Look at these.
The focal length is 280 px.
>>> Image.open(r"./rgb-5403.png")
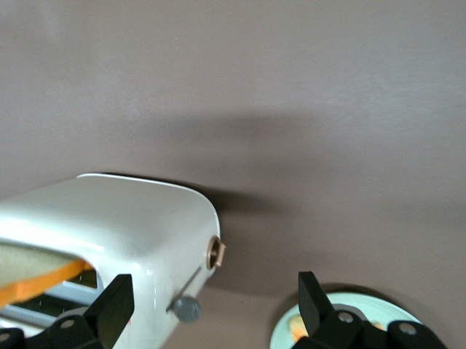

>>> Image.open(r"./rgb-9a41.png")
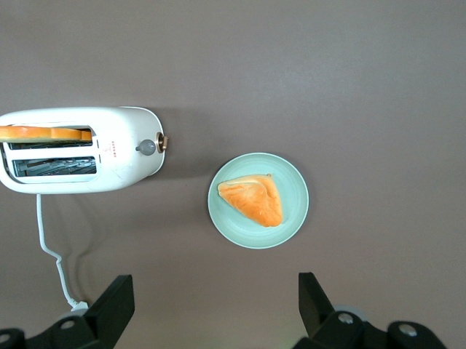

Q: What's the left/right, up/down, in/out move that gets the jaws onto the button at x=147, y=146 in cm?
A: left by 12.3 / up by 6.1 / forward by 27.3
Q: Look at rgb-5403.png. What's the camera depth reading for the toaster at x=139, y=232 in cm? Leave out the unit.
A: 24.1
